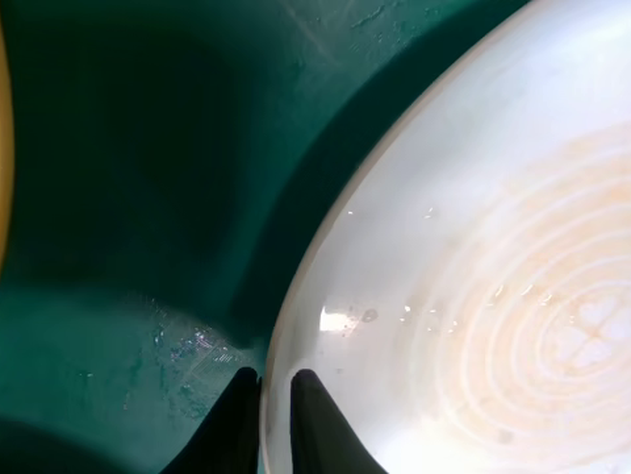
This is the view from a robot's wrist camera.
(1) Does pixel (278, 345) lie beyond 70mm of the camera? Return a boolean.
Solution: True
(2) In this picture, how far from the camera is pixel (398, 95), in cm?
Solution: The camera is 8.9cm from pixel (398, 95).
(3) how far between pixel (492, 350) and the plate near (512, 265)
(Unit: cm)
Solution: Roughly 2.6cm.
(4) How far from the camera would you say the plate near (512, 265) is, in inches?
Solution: About 4.3in.
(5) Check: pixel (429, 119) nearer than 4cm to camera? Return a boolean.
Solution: False
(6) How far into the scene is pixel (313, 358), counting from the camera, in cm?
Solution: I'd say 10.7cm.
